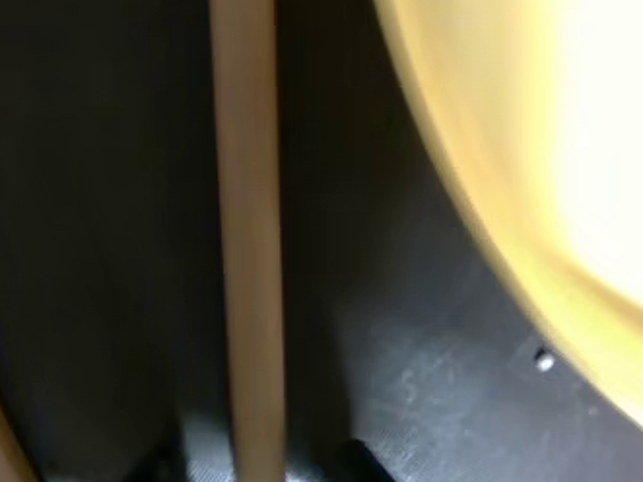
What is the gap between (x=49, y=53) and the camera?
0.07 metres

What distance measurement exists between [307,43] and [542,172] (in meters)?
0.03

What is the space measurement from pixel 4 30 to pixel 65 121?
1.3 centimetres

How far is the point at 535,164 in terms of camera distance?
83 mm

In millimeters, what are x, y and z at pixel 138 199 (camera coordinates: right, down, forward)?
(-24, -5, 80)

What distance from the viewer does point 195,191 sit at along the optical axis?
0.264 ft

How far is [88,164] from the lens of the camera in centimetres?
7.8

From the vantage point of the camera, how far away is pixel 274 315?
0.09 m

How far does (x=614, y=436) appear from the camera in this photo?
0.10m

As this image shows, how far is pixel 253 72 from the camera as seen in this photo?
76 millimetres

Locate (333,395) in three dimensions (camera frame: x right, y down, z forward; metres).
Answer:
(0.001, 0.023, 0.093)

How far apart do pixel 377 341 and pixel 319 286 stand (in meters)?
0.01

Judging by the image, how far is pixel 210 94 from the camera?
7.8 centimetres

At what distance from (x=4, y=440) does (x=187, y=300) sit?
0.109ft

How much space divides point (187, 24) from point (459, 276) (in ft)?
0.16

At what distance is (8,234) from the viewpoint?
0.08 metres

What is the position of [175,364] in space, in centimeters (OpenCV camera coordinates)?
(-2.1, 1.7, 8.7)

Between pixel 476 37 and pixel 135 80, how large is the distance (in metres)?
0.04
